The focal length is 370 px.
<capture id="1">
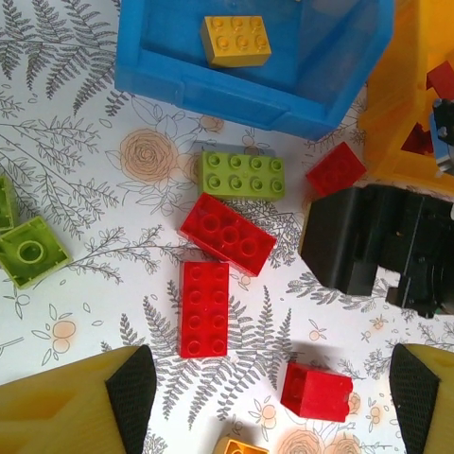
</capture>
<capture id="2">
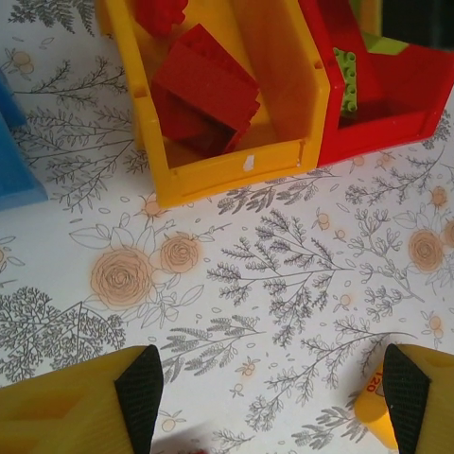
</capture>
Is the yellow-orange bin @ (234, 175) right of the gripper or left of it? Left.
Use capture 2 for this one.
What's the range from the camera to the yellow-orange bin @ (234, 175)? 250 millimetres.
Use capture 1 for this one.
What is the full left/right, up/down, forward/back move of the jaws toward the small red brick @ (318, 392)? 35 millimetres to the right, 145 millimetres down, 112 millimetres forward.
